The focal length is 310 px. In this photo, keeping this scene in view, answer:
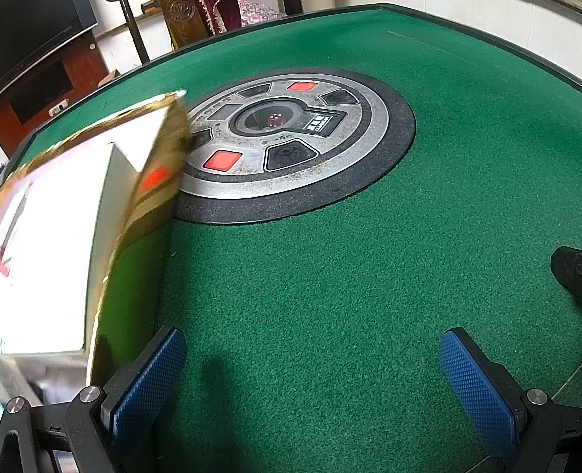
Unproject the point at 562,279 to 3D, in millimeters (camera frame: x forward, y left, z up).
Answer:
(109, -136, -20)

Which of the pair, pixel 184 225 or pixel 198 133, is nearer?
pixel 184 225

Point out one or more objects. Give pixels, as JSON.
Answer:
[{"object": "gold-walled box", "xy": [139, 209]}]

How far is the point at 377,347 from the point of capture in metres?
0.12

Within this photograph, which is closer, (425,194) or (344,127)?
(425,194)

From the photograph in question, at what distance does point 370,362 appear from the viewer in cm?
11.1

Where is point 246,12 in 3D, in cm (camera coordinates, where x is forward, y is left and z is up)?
(125.8, 24.5, 113.4)

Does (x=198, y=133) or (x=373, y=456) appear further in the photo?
(x=198, y=133)

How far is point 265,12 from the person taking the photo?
127.6cm

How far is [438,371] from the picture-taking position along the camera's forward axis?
4.03 inches

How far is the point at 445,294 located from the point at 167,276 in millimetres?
138

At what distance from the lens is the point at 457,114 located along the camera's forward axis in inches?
8.53

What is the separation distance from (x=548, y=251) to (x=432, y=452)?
12.3cm

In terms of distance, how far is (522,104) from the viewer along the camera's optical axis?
224 millimetres

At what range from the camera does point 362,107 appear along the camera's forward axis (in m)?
0.23

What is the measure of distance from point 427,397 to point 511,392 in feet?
0.14

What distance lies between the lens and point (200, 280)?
14.9 centimetres

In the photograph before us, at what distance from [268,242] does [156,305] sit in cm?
6.7
